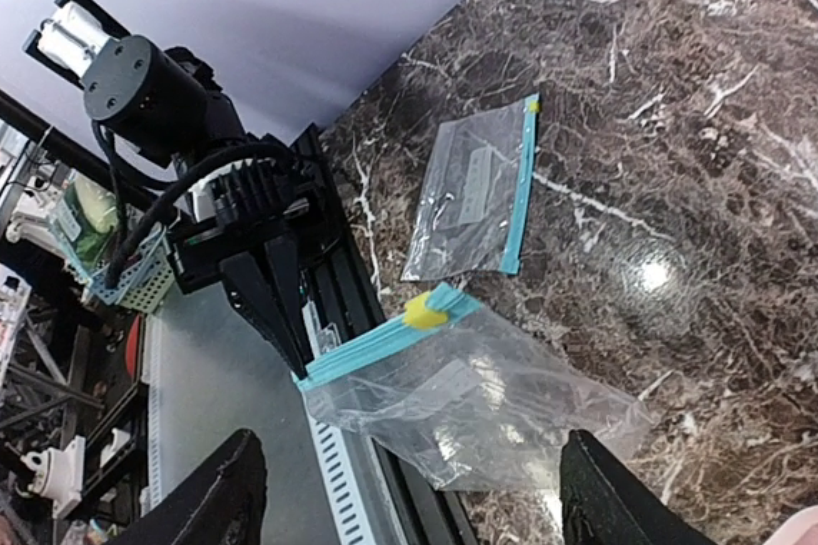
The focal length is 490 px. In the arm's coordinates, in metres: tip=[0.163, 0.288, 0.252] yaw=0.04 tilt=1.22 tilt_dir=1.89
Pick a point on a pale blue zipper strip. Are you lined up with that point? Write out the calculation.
Pale blue zipper strip: at (528, 155)
Spot straight below the gripper: (652, 490)
Offset right in the image ≈ -0.045 m
Offset up in the image ≈ 0.312 m
Image right, in the arm's axes = (cos(yaw), sin(yaw)) = (cos(0.04), sin(0.04)) = (0.999, 0.040)
Image up, in the arm's axes = (-sin(yaw), cos(yaw)) = (-0.040, 0.999)
Move = offset right × image right + offset up × image up = -0.045 × (0.999, 0.040) + 0.312 × (-0.040, 0.999) = (-0.057, 0.310) m
Goal = tip + move = (0.163, 0.288) + (-0.057, 0.310) = (0.106, 0.598) m
Length of the move = √((-0.057)² + 0.310²) = 0.315 m
Lined up (within 0.02 m)? 0.315 ≥ 0.02, so no
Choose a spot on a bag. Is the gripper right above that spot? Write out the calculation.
Bag: at (471, 222)
Spot straight below the gripper: (652, 490)
Offset right in the image ≈ -0.115 m
Offset up in the image ≈ 0.265 m
Image right, in the arm's axes = (cos(yaw), sin(yaw)) = (cos(0.04), sin(0.04)) = (0.999, 0.040)
Image up, in the arm's axes = (-sin(yaw), cos(yaw)) = (-0.040, 0.999)
Move = offset right × image right + offset up × image up = -0.115 × (0.999, 0.040) + 0.265 × (-0.040, 0.999) = (-0.125, 0.260) m
Goal = tip + move = (0.163, 0.288) + (-0.125, 0.260) = (0.038, 0.548) m
Length of the move = √((-0.125)² + 0.260²) = 0.288 m
Lined up (within 0.02 m)? 0.288 ≥ 0.02, so no
